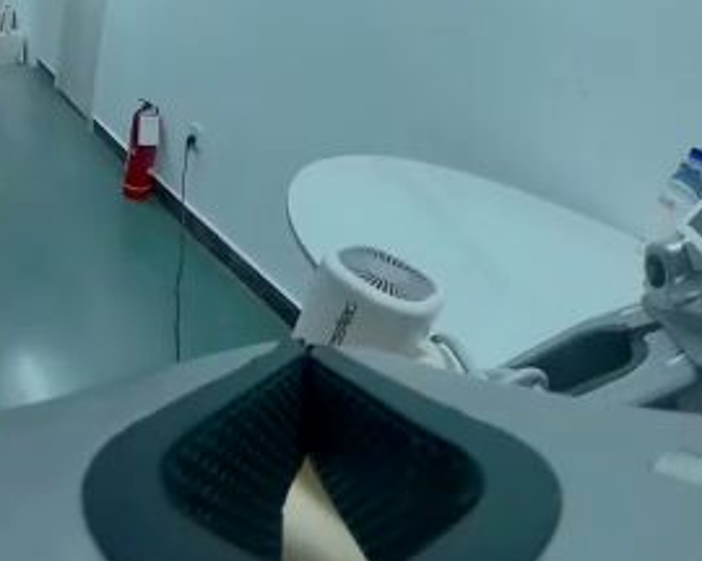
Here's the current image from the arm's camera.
is pixel x=513, y=180 nearer to camera compared to pixel x=211, y=248
Yes or no?
Answer: yes
Of the two, pixel x=105, y=286 and the hair dryer seen at x=370, y=297, which is closest to the camera?
Answer: the hair dryer seen at x=370, y=297
Of pixel x=53, y=79 and the fire extinguisher seen at x=141, y=151, which sits deeper in the scene?
Answer: pixel x=53, y=79
How far apart, point to point, are the fire extinguisher seen at x=141, y=151 and the hair dryer seen at x=370, y=297?
Answer: 1.78 m
